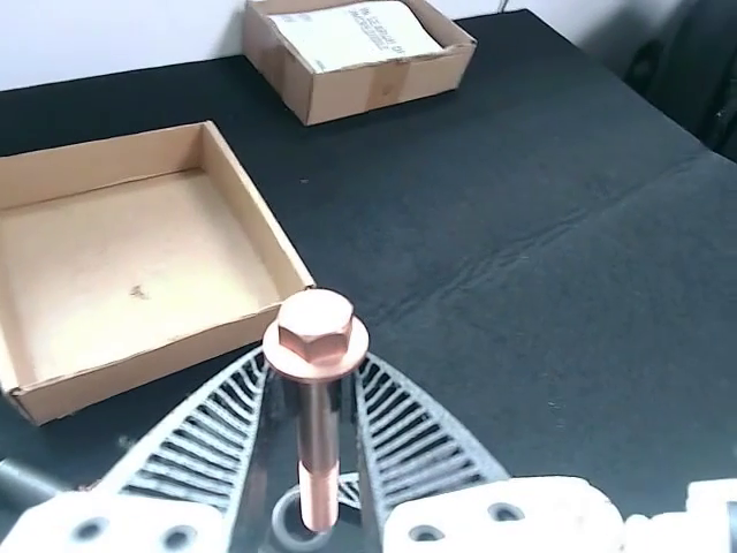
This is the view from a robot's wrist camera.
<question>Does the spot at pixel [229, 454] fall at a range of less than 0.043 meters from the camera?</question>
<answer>nope</answer>
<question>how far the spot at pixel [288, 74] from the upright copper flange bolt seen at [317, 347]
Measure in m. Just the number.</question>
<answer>0.38</answer>
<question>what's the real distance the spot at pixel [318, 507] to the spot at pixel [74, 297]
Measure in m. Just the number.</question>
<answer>0.21</answer>
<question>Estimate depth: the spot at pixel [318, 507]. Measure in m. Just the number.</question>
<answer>0.16</answer>
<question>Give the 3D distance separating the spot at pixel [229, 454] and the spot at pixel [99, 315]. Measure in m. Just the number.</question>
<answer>0.24</answer>
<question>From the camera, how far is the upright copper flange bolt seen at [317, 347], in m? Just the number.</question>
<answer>0.11</answer>
